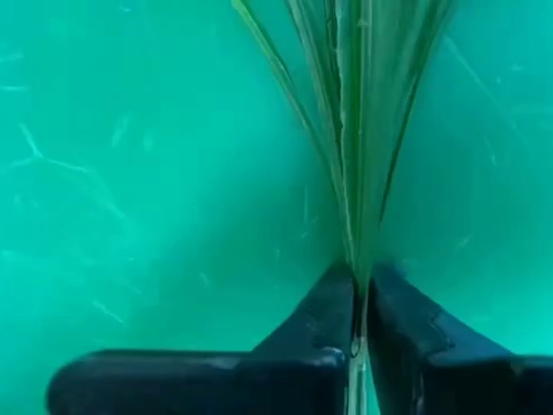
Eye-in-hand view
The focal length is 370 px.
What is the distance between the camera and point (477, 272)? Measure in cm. 9.4 centimeters
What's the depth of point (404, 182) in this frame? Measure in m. 0.093 meters
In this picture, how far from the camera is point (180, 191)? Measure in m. 0.106 meters
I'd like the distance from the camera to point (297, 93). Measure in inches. 3.6 inches
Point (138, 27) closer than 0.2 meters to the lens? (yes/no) yes
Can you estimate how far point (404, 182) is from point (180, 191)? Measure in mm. 61 millimeters
